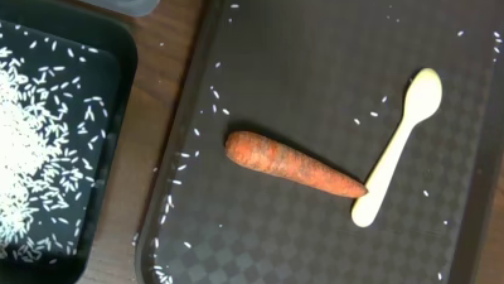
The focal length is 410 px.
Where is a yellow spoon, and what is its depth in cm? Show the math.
Location: (423, 94)
Endpoints: (359, 226), (435, 74)
Size in the image = √((435 - 359)² + (226 - 74)²) = 170 px
Physical size ≈ 15.9 cm
Distance = focal length · physical size / size in the image = 410 · 15.9 / 170 = 38.3 cm
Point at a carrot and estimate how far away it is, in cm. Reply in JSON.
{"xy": [256, 153], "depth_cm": 30.9}
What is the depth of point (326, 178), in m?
0.333
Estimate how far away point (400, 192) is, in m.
0.364
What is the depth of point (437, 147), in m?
0.375
